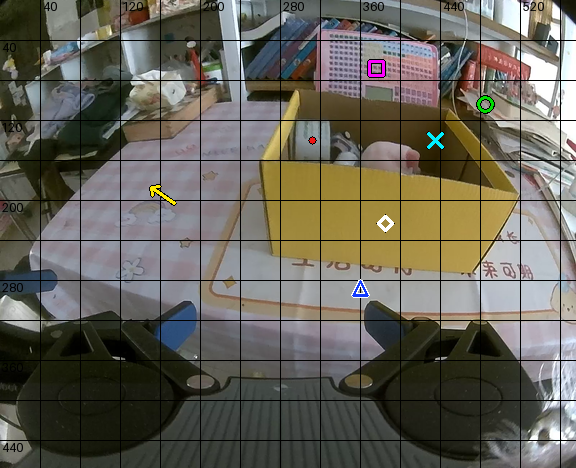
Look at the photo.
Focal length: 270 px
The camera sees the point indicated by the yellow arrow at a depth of 40 cm.
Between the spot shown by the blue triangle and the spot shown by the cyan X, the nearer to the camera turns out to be the spot shown by the blue triangle.
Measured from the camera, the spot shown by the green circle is 45 cm away.
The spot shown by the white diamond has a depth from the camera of 23 cm.
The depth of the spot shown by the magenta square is 53 cm.
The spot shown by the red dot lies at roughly 32 cm from the camera.
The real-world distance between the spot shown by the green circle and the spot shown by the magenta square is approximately 29 cm.
